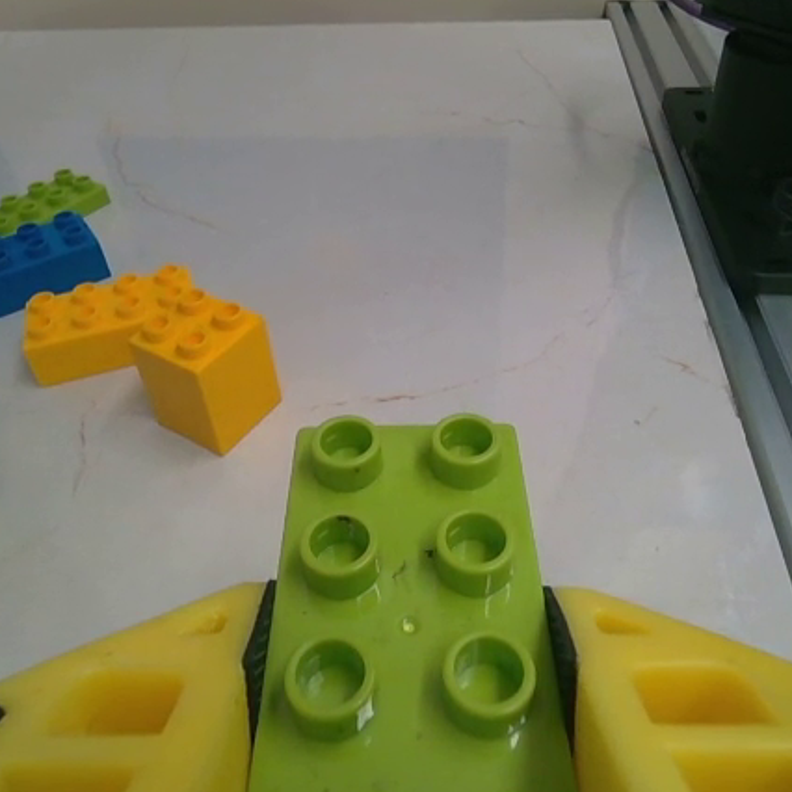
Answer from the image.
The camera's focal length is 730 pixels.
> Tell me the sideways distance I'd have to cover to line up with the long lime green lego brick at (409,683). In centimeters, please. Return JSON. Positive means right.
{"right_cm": -0.1}
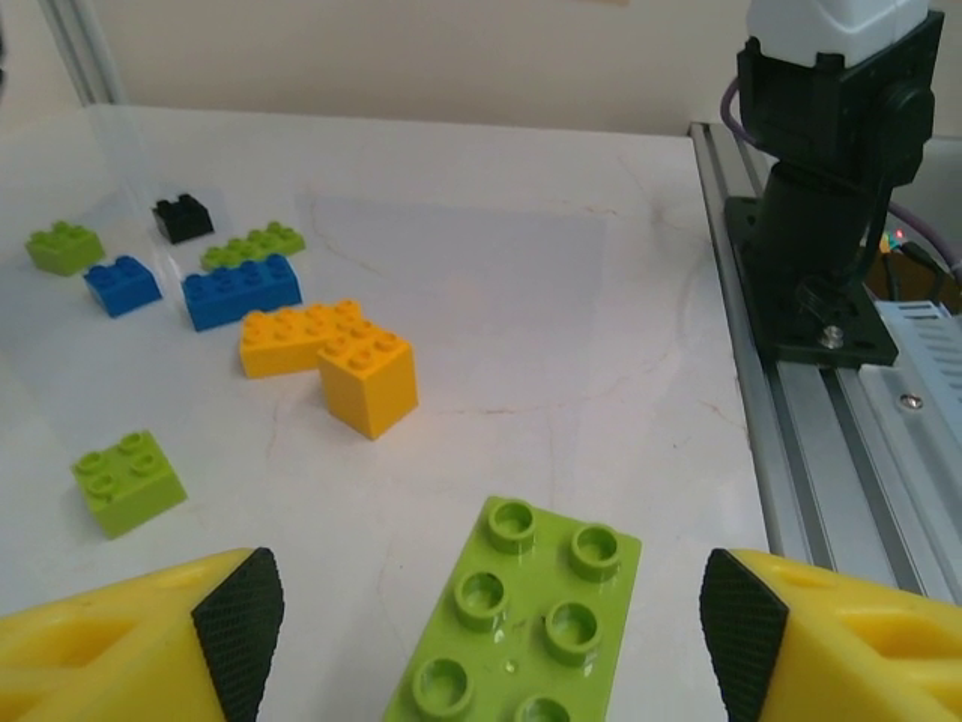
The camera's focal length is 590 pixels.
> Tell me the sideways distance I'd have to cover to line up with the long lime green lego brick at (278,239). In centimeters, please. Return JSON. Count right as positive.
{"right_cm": -14.6}
